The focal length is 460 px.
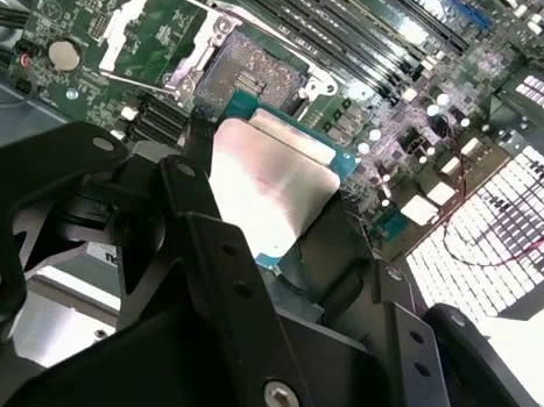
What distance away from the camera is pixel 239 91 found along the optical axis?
0.133 m

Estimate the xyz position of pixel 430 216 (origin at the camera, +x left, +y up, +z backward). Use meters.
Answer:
(-0.113, -0.010, -0.344)

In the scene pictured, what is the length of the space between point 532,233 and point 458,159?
0.083 meters

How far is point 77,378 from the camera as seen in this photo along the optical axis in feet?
0.191

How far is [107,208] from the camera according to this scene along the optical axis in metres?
0.100

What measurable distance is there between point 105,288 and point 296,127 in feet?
0.430

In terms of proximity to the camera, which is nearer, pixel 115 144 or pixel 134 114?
pixel 115 144

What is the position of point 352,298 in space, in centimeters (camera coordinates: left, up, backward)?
(-2.0, -2.4, -12.1)

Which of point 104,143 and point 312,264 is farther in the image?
point 312,264

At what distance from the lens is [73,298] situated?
21.2 centimetres

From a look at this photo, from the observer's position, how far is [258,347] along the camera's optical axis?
0.068 meters

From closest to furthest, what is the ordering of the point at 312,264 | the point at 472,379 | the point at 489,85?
the point at 472,379
the point at 312,264
the point at 489,85

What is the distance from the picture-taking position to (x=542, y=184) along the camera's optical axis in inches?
11.20

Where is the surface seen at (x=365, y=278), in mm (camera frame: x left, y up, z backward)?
(-24, -19, -120)

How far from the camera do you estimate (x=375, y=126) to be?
336 millimetres

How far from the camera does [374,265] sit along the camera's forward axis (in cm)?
12.3

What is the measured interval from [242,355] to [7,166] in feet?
0.181

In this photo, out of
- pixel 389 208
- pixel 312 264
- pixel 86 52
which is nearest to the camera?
pixel 312 264

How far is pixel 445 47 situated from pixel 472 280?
15.0cm

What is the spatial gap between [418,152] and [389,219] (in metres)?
0.058

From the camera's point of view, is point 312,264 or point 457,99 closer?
point 312,264

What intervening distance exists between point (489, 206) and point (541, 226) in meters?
0.043

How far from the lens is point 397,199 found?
354mm
